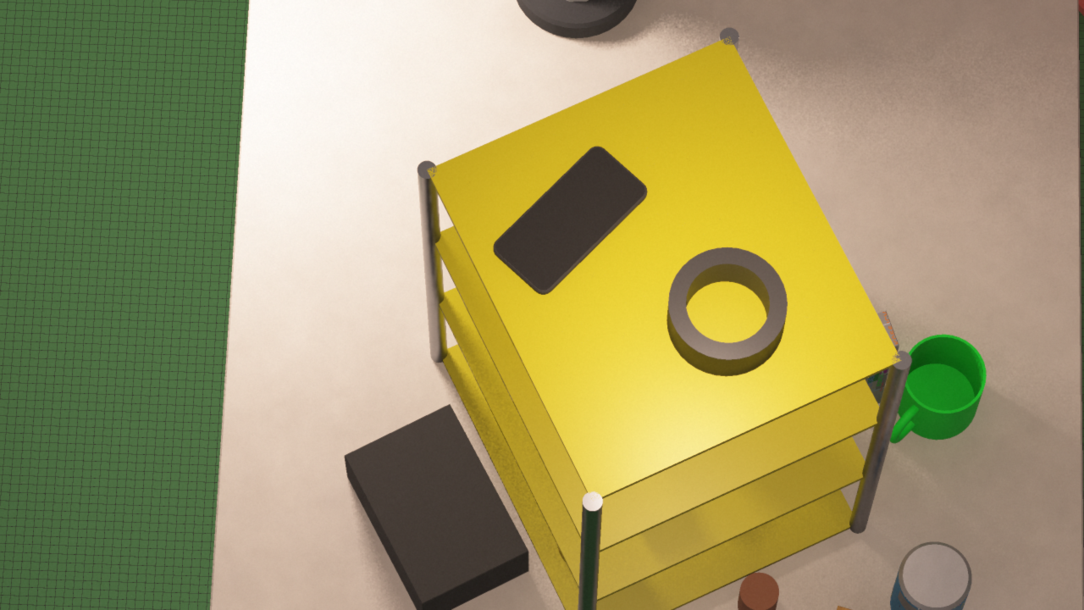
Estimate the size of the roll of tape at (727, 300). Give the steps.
Actual size ~ 11.7 cm
Endpoints: (718, 375), (734, 248)
Apparent size = sqrt((734 - 718)**2 + (375 - 248)**2) = 128 px
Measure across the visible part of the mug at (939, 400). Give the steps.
Actual size ~ 11.2 cm
Endpoints: (931, 439), (954, 336)
Apparent size = sqrt((954 - 931)**2 + (439 - 336)**2) = 106 px
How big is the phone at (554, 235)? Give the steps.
Actual size ~ 14.4 cm
Endpoints: (516, 273), (624, 167)
Apparent size = sqrt((624 - 516)**2 + (273 - 167)**2) = 151 px
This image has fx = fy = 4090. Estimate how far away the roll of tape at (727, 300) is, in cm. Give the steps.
Depth = focal length * actual size / apparent size = 4090 * 11.7 / 128 = 373.9 cm
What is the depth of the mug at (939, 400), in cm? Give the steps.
Depth = focal length * actual size / apparent size = 4090 * 11.2 / 106 = 432.2 cm
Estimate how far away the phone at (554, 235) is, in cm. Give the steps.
Depth = focal length * actual size / apparent size = 4090 * 14.4 / 151 = 390.0 cm
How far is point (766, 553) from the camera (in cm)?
422.3
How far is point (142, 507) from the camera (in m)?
4.996
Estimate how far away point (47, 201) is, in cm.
512.9
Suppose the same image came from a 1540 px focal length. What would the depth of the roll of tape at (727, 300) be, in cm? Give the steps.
Depth = focal length * actual size / apparent size = 1540 * 11.7 / 128 = 140.8 cm
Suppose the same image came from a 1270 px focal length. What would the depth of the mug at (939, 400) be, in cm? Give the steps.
Depth = focal length * actual size / apparent size = 1270 * 11.2 / 106 = 134.2 cm
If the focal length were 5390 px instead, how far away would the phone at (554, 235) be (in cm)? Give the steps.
Depth = focal length * actual size / apparent size = 5390 * 14.4 / 151 = 514.0 cm
